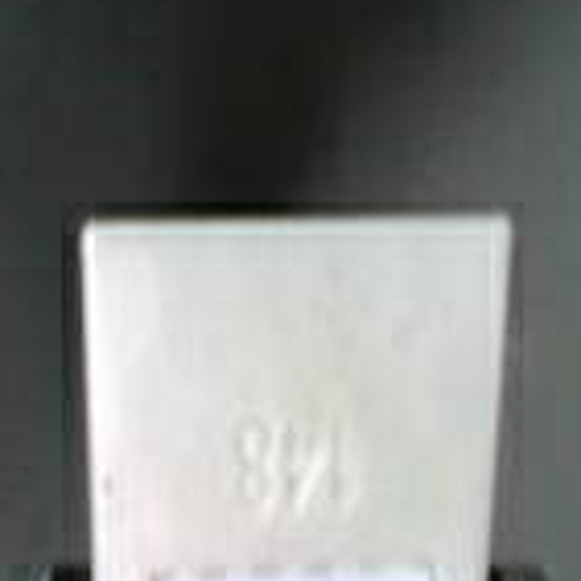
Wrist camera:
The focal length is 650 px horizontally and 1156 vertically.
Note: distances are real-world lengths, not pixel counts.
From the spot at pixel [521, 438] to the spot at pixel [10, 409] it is 100 millimeters.
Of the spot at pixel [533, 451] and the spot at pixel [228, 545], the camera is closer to the spot at pixel [228, 545].
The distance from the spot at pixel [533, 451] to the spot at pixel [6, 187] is 105 millimeters.
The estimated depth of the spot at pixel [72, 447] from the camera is 125 millimeters.
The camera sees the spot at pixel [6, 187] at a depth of 113 millimeters.
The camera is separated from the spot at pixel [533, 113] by 120 millimeters.
